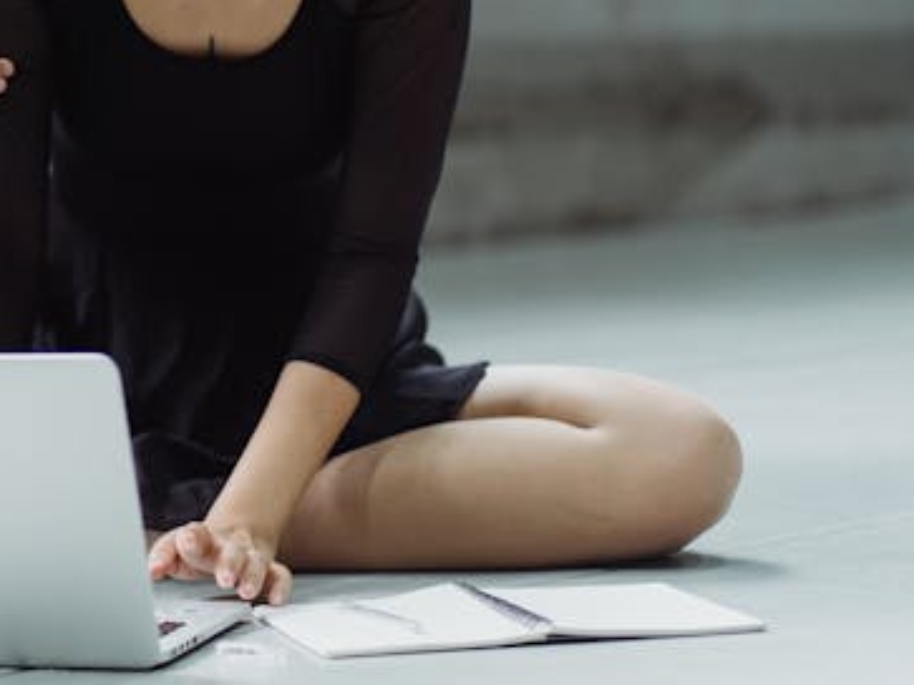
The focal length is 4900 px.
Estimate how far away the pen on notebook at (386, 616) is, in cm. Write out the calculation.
Edges: (351, 604), (423, 630)
Physical span ≈ 5.3 cm
Span in pixels = √((423 − 351)² + (630 − 604)²) = 77 px
Depth = focal length × physical span ÷ span in pixels = 4900 × 5.3 ÷ 77 = 337.3 cm
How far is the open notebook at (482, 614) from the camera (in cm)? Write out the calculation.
Edges: (275, 630), (724, 604)
Physical span ≈ 30.7 cm
Span in pixels = √((724 − 275)² + (630 − 604)²) = 450 px
Depth = focal length × physical span ÷ span in pixels = 4900 × 30.7 ÷ 450 = 334.3 cm
